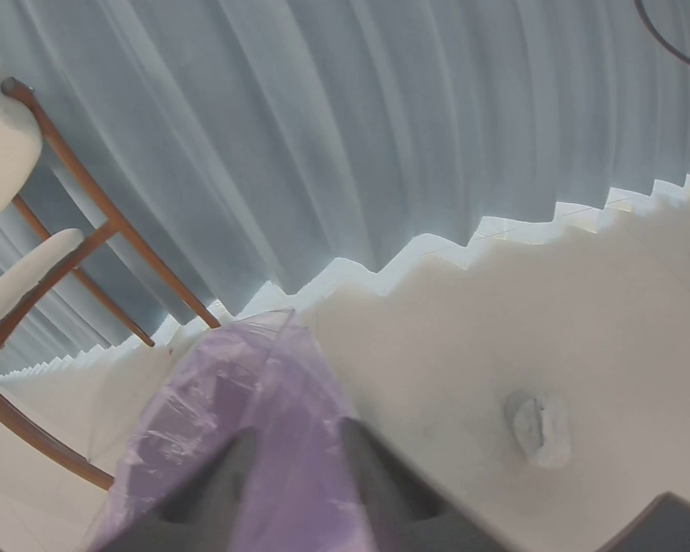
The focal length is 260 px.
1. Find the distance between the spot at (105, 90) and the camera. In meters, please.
About 0.317 meters.
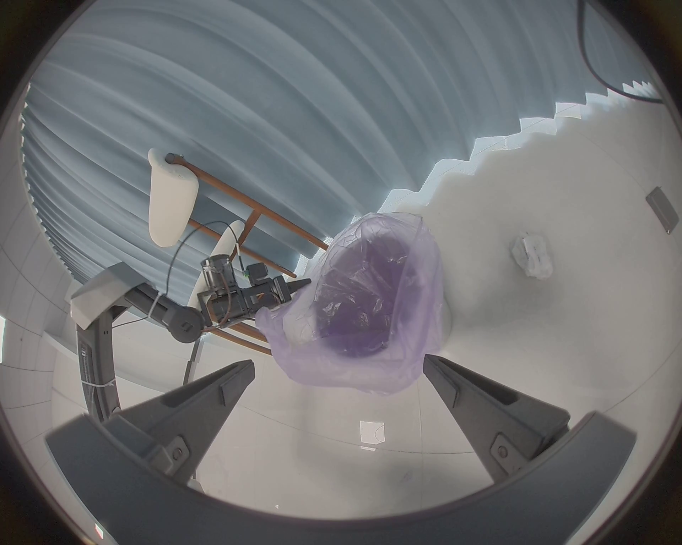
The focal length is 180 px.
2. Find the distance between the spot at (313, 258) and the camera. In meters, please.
About 0.951 meters.
